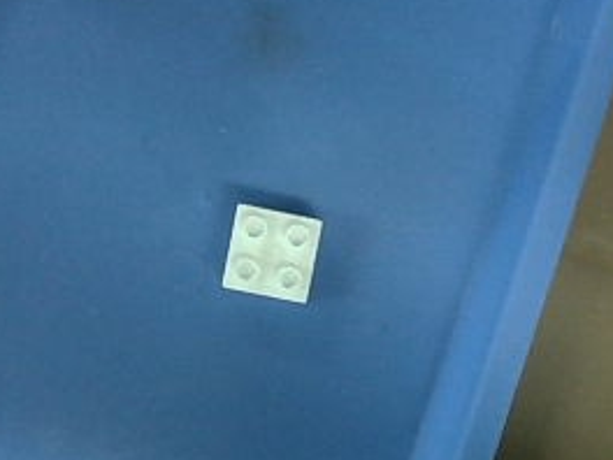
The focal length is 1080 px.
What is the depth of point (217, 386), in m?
0.426
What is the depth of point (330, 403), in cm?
43.4
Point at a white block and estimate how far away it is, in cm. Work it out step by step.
Location: (272, 245)
Edge pixels: (228, 245), (315, 262)
Size in the image = √((315 − 228)² + (262 − 245)²) = 89 px
Real size ≈ 3.3 cm
Distance from the camera = focal length × real size / size in the image = 1080 × 3.3 / 89 = 40.0 cm
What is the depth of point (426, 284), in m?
0.434
